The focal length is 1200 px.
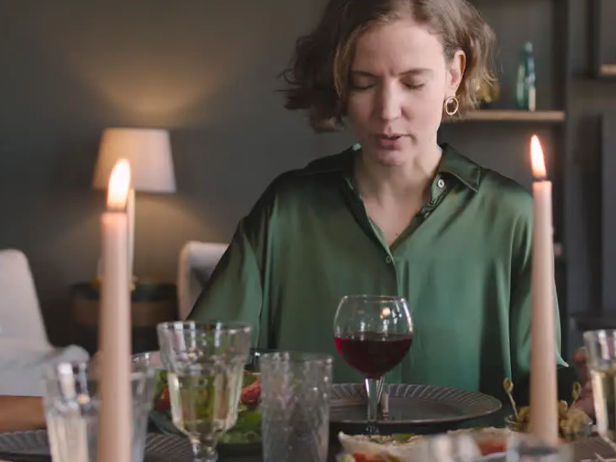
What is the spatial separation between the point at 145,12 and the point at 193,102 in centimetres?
51

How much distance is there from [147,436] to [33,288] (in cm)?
427

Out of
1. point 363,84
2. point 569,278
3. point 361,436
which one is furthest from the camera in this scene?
point 569,278

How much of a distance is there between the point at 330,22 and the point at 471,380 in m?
0.71

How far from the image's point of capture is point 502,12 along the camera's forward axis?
19.8 feet

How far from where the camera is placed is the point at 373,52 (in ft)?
6.96

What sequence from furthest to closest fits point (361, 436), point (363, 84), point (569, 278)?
1. point (569, 278)
2. point (363, 84)
3. point (361, 436)

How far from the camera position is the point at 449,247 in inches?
87.8

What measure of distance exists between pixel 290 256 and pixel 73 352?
116 inches

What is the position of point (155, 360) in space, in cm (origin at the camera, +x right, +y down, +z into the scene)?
(-19, 16, 153)

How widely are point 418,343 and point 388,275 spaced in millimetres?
138

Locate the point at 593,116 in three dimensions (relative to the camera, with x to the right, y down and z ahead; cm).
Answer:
(145, -59, 606)

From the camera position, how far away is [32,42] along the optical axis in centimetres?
615

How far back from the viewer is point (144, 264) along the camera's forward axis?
20.2 feet

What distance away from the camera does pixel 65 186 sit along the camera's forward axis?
6.18 metres

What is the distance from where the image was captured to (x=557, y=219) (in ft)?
19.9

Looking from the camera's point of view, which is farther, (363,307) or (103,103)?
(103,103)

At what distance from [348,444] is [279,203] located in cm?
108

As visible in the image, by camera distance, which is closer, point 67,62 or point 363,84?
point 363,84

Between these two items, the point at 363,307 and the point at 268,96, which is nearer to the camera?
the point at 363,307

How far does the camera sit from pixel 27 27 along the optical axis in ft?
20.2

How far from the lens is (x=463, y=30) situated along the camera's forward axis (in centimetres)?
228

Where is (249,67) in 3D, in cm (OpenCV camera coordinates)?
(-30, -83, 614)
